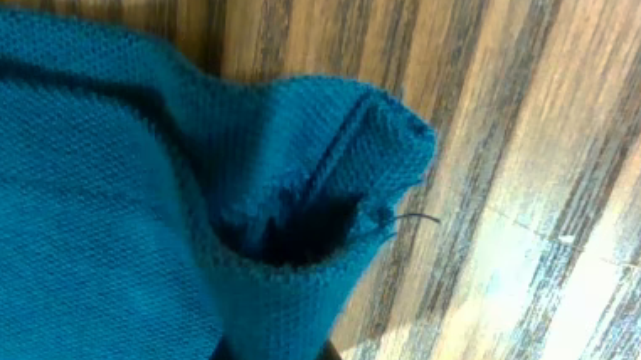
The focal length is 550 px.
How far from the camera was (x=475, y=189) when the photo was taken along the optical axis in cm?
8.3

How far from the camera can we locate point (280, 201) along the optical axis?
0.274ft

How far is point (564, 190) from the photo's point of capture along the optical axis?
8.2cm

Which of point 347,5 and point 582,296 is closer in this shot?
point 347,5

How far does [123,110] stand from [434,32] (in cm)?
4.5

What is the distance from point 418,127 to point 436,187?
0.01 meters

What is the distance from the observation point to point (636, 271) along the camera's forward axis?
8.9 centimetres

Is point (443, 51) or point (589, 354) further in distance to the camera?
point (589, 354)

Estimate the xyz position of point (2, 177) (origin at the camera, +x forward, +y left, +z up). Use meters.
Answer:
(0.084, 0.051, 0.000)

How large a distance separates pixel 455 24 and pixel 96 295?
0.242 feet

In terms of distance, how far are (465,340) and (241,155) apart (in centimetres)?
5.1

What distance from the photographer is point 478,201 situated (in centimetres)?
8.4

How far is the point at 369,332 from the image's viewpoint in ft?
0.32

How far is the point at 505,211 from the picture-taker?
3.33 inches

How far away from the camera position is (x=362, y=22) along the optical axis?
7.2 cm

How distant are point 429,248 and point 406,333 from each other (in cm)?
1.8

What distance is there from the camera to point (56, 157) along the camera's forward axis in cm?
8.1

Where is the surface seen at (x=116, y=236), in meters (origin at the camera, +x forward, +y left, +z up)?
(0.089, 0.034, -0.009)

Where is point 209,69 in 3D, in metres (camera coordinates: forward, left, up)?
(0.076, 0.016, 0.016)

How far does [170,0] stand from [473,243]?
5.8 centimetres
